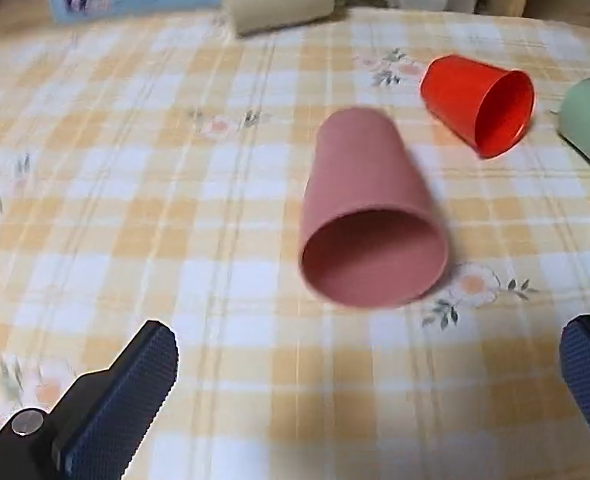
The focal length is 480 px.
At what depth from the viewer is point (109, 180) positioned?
32.8 cm

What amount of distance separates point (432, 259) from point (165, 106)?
10.42 inches

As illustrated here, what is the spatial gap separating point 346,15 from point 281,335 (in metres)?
0.383

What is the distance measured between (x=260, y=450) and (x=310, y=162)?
0.646 feet

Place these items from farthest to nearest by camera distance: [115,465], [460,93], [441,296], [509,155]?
[509,155]
[460,93]
[441,296]
[115,465]

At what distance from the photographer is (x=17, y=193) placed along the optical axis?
12.79 inches

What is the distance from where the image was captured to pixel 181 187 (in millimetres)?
318

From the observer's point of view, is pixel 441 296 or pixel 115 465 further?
pixel 441 296

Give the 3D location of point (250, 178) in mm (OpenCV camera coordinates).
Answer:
(-31, -41, 320)

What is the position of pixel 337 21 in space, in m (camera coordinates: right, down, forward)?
(0.041, -0.233, 0.472)

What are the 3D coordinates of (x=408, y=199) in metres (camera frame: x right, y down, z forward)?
(0.050, -0.018, 0.205)

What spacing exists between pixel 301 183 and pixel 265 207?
0.031 meters

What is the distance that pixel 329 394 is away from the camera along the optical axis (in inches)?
8.71

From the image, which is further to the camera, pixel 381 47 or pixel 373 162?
pixel 381 47

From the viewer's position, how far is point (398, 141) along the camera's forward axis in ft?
0.855

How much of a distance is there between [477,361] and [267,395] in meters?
0.105

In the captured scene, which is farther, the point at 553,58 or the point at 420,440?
the point at 553,58

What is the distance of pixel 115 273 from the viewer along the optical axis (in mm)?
274

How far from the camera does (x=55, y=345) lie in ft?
0.798

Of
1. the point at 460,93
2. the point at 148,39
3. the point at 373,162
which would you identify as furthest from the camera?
the point at 148,39

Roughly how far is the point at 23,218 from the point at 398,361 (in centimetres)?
27.1

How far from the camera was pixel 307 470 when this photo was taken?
0.649 feet

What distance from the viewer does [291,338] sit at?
0.793ft
